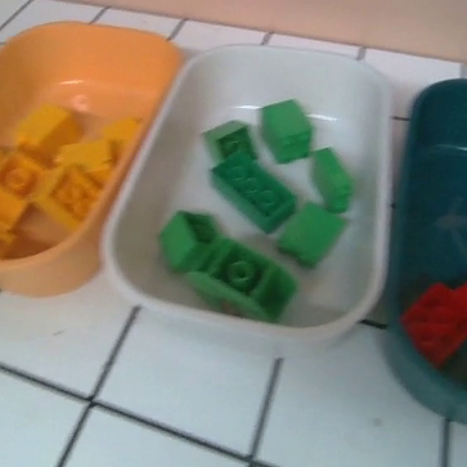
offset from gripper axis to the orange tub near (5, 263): 129 mm left, 110 mm down.
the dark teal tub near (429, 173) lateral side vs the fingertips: Right.
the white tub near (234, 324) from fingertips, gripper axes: 4 mm right, 119 mm down, 130 mm forward.
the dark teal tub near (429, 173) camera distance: 400 mm.
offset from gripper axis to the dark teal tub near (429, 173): 160 mm right, 112 mm down.
